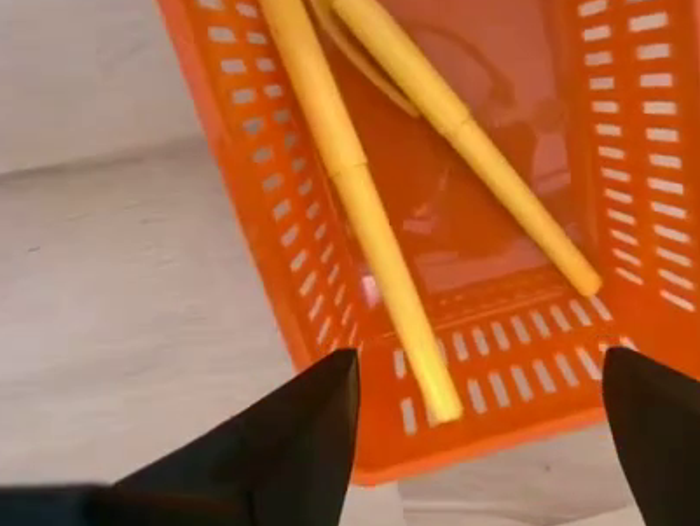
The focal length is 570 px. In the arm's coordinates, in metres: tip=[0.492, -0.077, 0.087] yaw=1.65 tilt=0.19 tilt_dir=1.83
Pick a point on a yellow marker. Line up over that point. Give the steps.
Yellow marker: at (281, 4)
Going straight down, the gripper lands at: (417, 254)
Error right in the image ≈ -0.037 m
Error up in the image ≈ 0.075 m
Image right, in the arm's axes = (cos(yaw), sin(yaw)) = (cos(1.65), sin(1.65)) = (-0.079, 0.997)
Image up, in the arm's axes = (-sin(yaw), cos(yaw)) = (-0.997, -0.079)
Move = error right × image right + error up × image up = -0.037 × (-0.079, 0.997) + 0.075 × (-0.997, -0.079) = (-0.072, -0.043) m
Target = tip + move = (0.492, -0.077) + (-0.072, -0.043) = (0.420, -0.120) m
Distance to move = √((-0.072)² + (-0.043)²) = 0.084 m
Lined up already (within 0.02 m)? 0.084 ≥ 0.02, so no
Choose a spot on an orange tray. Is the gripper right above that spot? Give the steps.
Orange tray: at (568, 44)
Going straight down, the gripper lands at: (417, 254)
Error right in the image ≈ 0.048 m
Error up in the image ≈ 0.067 m
Image right, in the arm's axes = (cos(yaw), sin(yaw)) = (cos(1.65), sin(1.65)) = (-0.079, 0.997)
Image up, in the arm's axes = (-sin(yaw), cos(yaw)) = (-0.997, -0.079)
Move = error right × image right + error up × image up = 0.048 × (-0.079, 0.997) + 0.067 × (-0.997, -0.079) = (-0.071, 0.043) m
Target = tip + move = (0.492, -0.077) + (-0.071, 0.043) = (0.421, -0.034) m
Distance to move = √((-0.071)² + 0.043²) = 0.083 m
Lined up (within 0.02 m)? 0.083 ≥ 0.02, so no
